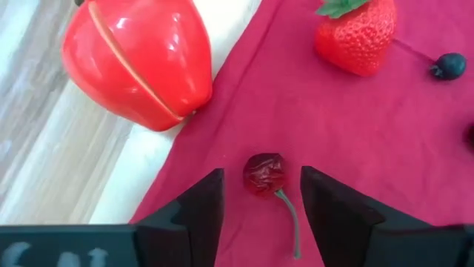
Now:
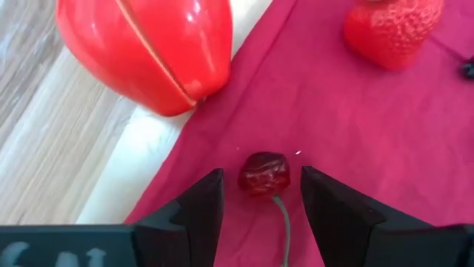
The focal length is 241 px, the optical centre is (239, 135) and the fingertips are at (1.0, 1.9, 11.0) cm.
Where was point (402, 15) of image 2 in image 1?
[359, 29]
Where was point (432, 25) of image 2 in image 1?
[387, 36]
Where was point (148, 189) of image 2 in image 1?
[148, 193]
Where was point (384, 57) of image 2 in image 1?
[352, 66]
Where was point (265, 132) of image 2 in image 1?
[250, 138]
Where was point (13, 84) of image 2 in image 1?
[30, 111]
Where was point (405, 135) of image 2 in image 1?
[380, 134]
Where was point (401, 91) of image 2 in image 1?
[374, 94]
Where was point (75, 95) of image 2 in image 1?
[82, 116]
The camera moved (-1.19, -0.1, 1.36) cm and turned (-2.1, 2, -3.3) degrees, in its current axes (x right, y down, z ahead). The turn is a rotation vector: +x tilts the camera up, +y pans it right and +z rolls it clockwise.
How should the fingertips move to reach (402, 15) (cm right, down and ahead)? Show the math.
In image 1: (359, 29)
Lens distortion: small
With the camera's turn undone = (359, 29) rotated by (2.1, -2, 3.3) degrees = (357, 27)
Parallax in x = 357 - 402 = -45 px
Pixels from centre = 357 - 239 = 118 px
Depth = (focal length * move right - pixels from centre * move ahead) / parallax = (241 * (-1.19) - 118 * 1.36) / (-45) = (-286.79 - 160.48) / (-45) = -447.27 / (-45) = 9.9 cm
Right of the camera = (x - centre x) * depth / focal length = (402 - 239) * 9.9 / 241 = 6.7 cm
Down from the camera = (y - centre y) * depth / focal length = (15 - 135) * 9.9 / 241 = -4.9 cm
Offset = (right, down, depth) - fingertips = (6.7, -4.9, 9.9) - (1.0, 1.9, 11.0) = (5.7, -6.8, -1.1) cm
If I closed now, would that point be between the fingertips? no
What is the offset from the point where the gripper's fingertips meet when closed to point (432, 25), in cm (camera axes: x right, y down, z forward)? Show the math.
In image 1: (387, 36)
Lens distortion: small
With the camera's turn undone = (387, 36) rotated by (2.1, -2, 3.3) degrees = (383, 36)
Parallax in x = 383 - 432 = -49 px
Pixels from centre = 383 - 239 = 144 px
Depth = (focal length * move right - pixels from centre * move ahead) / parallax = (241 * (-1.19) - 144 * 1.36) / (-49) = (-286.79 - 195.84) / (-49) = -482.63 / (-49) = 9.8 cm
Right of the camera = (x - centre x) * depth / focal length = (432 - 239) * 9.8 / 241 = 7.8 cm
Down from the camera = (y - centre y) * depth / focal length = (25 - 135) * 9.8 / 241 = -4.5 cm
Offset = (right, down, depth) - fingertips = (7.8, -4.5, 9.8) - (1.0, 1.9, 11.0) = (6.8, -6.4, -1.2) cm
If I closed now, would that point be between the fingertips? no
